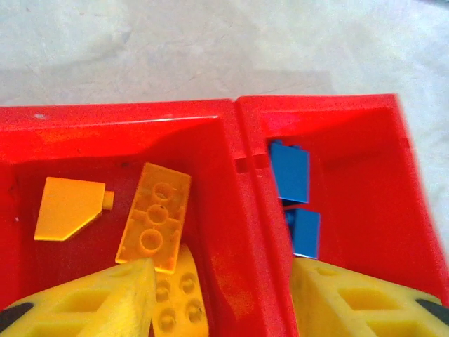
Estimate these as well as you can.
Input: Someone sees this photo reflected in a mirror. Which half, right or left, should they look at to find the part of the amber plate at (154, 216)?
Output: Right
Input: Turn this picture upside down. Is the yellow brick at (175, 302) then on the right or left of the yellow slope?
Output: Left
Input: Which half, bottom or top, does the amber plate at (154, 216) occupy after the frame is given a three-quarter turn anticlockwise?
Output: Top
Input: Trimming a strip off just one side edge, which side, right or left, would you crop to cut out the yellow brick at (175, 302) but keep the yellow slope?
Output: Right
